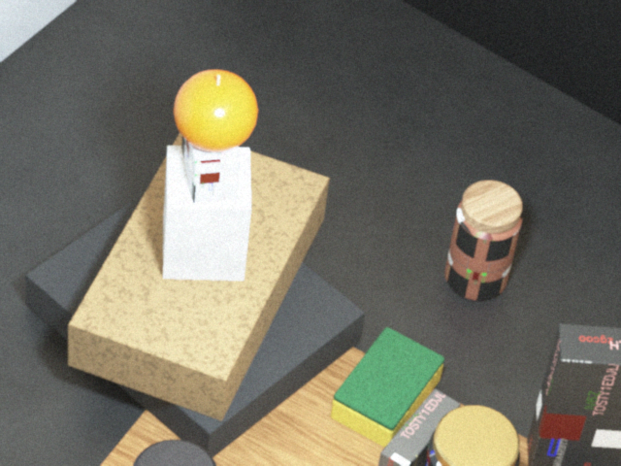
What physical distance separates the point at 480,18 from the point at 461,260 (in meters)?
0.35

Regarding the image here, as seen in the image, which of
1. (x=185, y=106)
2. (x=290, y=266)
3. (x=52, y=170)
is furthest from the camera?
(x=52, y=170)

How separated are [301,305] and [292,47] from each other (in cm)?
38.6

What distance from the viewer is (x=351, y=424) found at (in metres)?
2.09

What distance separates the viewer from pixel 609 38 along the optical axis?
7.581ft

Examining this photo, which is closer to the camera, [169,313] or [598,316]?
[169,313]

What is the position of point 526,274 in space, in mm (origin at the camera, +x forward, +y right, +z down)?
(2237, 211, 40)

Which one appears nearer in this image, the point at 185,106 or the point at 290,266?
the point at 185,106

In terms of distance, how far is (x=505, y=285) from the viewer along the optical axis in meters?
2.21

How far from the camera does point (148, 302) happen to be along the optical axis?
6.678 ft

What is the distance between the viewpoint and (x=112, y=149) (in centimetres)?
229.5

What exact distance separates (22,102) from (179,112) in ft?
1.46

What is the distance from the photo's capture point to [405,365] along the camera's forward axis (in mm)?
2106

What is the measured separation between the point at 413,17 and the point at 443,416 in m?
0.61

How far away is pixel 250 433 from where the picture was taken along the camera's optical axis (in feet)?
6.84

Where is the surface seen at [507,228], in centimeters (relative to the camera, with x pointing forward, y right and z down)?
(213.2, 18.4, -0.4)

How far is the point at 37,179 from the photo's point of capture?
2.26 metres
